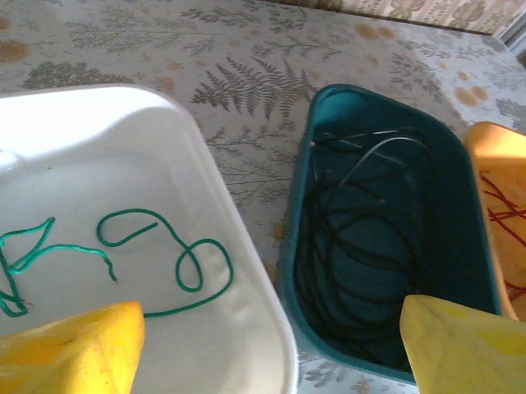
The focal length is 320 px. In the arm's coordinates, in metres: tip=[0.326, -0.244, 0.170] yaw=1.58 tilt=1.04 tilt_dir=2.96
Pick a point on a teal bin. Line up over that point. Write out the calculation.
Teal bin: at (433, 192)
Spot straight below the gripper: (205, 361)
Offset right in the picture ≈ 0.212 m
Offset up in the picture ≈ 0.154 m
Picture right, in the arm's axes = (cos(yaw), sin(yaw)) = (cos(1.58), sin(1.58)) = (-0.009, 1.000)
Picture up, in the arm's axes = (-sin(yaw), cos(yaw)) = (-1.000, -0.009)
Move = offset right × picture right + offset up × picture up = 0.212 × (-0.009, 1.000) + 0.154 × (-1.000, -0.009) = (-0.156, 0.211) m
Goal = tip + move = (0.326, -0.244) + (-0.156, 0.211) = (0.170, -0.033) m
Length of the move = √((-0.156)² + 0.211²) = 0.262 m
Lined up before moving (within 0.02 m)? 0.262 ≥ 0.02, so no
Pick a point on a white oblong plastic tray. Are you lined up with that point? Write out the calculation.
White oblong plastic tray: at (88, 153)
Spot straight below the gripper: (205, 361)
Offset right in the picture ≈ -0.109 m
Offset up in the picture ≈ 0.147 m
Picture right, in the arm's axes = (cos(yaw), sin(yaw)) = (cos(1.58), sin(1.58)) = (-0.009, 1.000)
Picture up, in the arm's axes = (-sin(yaw), cos(yaw)) = (-1.000, -0.009)
Move = offset right × picture right + offset up × picture up = -0.109 × (-0.009, 1.000) + 0.147 × (-1.000, -0.009) = (-0.146, -0.110) m
Goal = tip + move = (0.326, -0.244) + (-0.146, -0.110) = (0.180, -0.354) m
Length of the move = √((-0.146)² + (-0.110)²) = 0.183 m
Lined up (within 0.02 m)? 0.183 ≥ 0.02, so no
